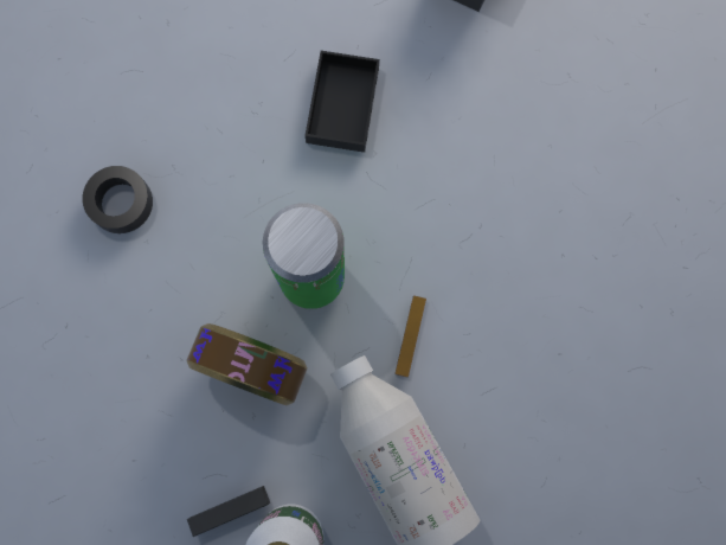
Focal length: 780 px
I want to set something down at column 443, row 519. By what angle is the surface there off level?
12°.
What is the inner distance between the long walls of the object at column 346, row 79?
4.6 centimeters.
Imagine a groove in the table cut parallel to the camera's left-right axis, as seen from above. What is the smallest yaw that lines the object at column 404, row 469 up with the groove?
61°.
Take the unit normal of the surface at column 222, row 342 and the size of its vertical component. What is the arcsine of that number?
66°.
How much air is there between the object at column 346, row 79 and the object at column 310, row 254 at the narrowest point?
8.5 centimeters.
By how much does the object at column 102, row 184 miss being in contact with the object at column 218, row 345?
10.9 centimeters.
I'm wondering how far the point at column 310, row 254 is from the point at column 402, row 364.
15.6 centimeters.
